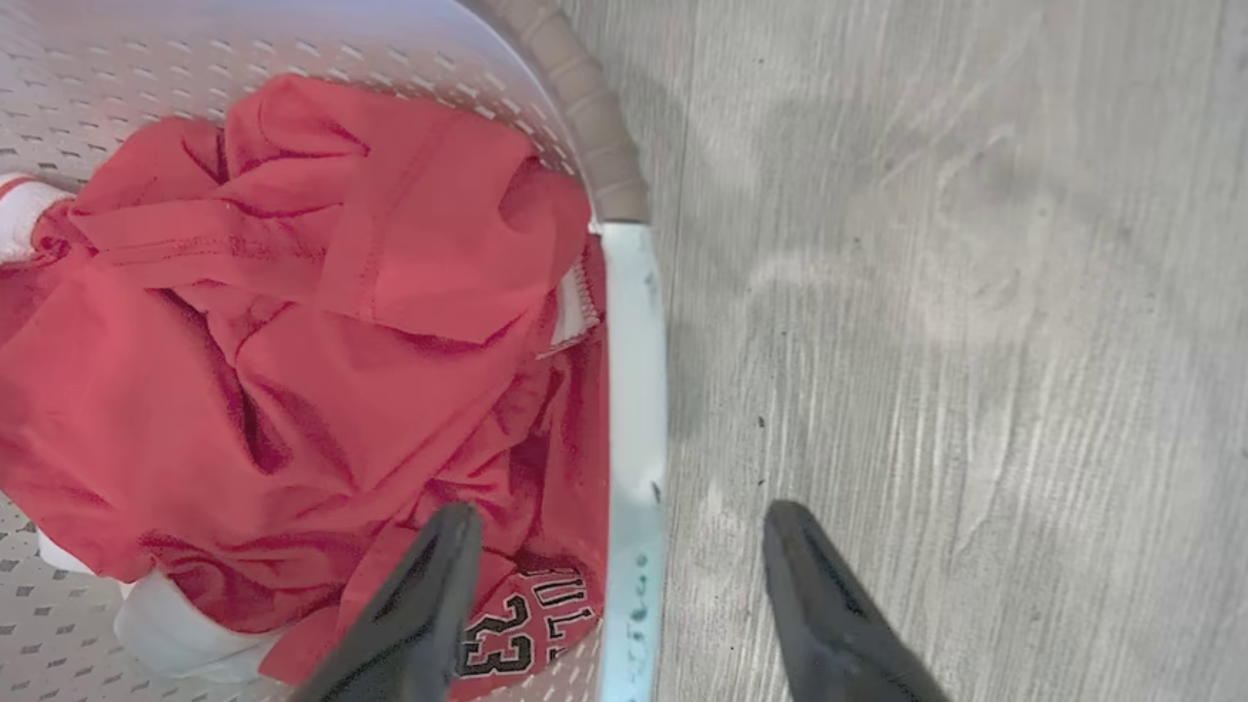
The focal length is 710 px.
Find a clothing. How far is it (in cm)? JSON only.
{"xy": [275, 348], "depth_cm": 23.6}
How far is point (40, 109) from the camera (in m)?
0.231
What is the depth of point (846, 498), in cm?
29.7
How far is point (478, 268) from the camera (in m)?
0.210
